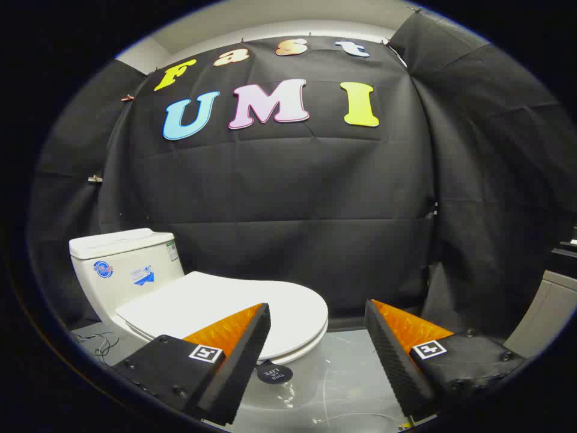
depth reading for point (317, 138):
0.758 m
distance camera to point (482, 174):
0.463 m
Distance (point (360, 122), point (294, 195)):
0.484 m
estimated depth of point (359, 169):
0.746 m
point (294, 195) camera range:
0.762 m
point (223, 176) camera distance:
0.778 m
point (360, 122) range from camera:
0.743 m
